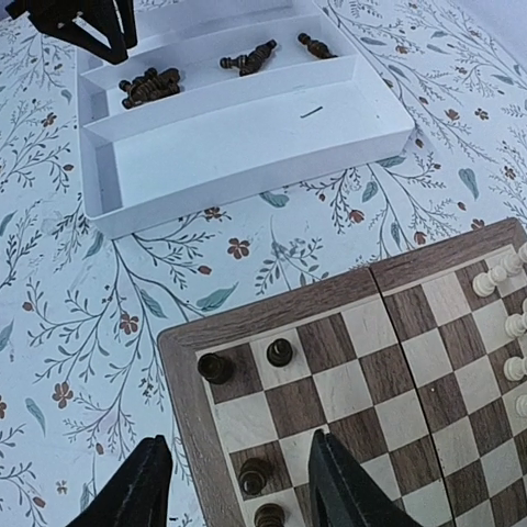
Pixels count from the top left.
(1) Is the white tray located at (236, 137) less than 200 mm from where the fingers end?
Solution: No.
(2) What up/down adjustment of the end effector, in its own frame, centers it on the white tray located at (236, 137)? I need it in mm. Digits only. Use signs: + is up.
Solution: 51
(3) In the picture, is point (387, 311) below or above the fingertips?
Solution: Above.
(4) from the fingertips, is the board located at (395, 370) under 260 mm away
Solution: Yes.
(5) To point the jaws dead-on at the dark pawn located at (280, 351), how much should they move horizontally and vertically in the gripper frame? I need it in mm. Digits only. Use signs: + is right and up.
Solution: (25, -41)
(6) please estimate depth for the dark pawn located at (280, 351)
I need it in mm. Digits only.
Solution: 198
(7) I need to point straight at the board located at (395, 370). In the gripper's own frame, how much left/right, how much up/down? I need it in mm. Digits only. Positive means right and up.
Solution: (98, -60)
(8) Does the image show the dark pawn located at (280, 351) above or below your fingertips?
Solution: Above.
